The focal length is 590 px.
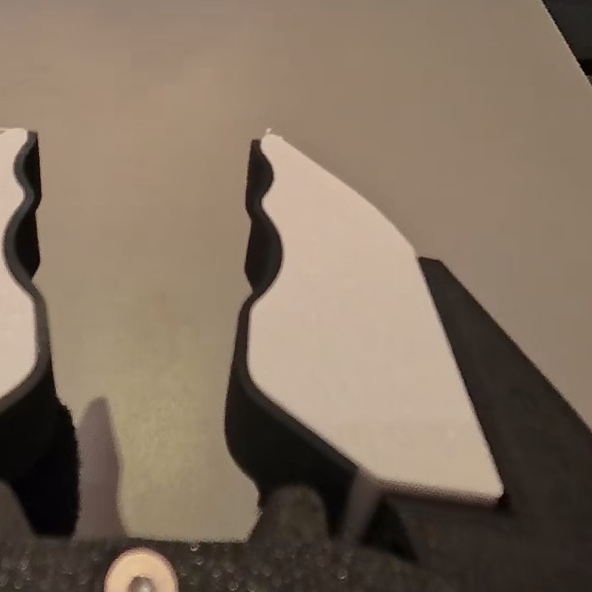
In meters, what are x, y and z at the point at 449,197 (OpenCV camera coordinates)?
(0.060, -0.044, 0.271)

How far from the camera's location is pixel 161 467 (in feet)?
0.660

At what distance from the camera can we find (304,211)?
0.104 meters

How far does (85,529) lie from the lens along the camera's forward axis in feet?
0.619

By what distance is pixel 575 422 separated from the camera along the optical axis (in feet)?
0.270

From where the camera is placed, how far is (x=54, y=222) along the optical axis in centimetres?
23.6

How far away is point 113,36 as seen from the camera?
29.4 centimetres

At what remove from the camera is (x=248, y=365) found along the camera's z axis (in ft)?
0.254

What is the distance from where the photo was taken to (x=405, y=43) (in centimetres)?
31.8

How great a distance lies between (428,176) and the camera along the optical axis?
27.5 cm
